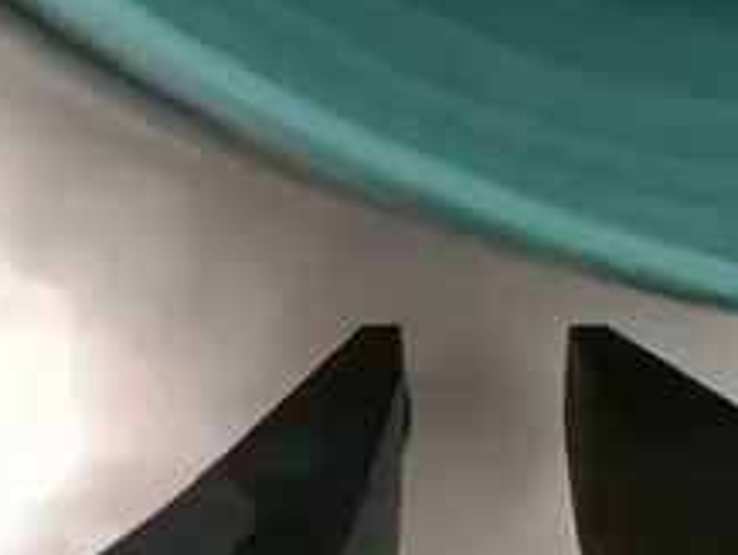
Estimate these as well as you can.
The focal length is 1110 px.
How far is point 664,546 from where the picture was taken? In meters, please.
0.080
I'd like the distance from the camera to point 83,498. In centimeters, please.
10.3
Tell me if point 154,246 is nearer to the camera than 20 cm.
Yes
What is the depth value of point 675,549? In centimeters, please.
7.8
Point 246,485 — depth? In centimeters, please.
7.2
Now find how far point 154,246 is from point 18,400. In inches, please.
0.8
